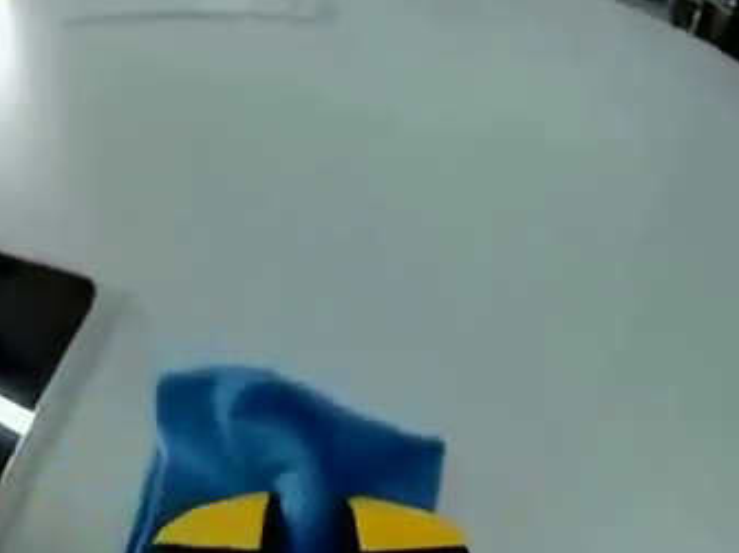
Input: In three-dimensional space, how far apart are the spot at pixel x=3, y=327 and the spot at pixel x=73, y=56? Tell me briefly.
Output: They're about 12.0 inches apart.
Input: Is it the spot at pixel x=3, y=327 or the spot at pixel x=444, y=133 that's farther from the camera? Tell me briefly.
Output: The more distant is the spot at pixel x=444, y=133.
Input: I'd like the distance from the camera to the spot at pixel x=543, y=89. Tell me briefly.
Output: Somewhere near 13.1 inches.
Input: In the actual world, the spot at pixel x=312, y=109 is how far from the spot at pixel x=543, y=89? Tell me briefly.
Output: roughly 7.6 inches
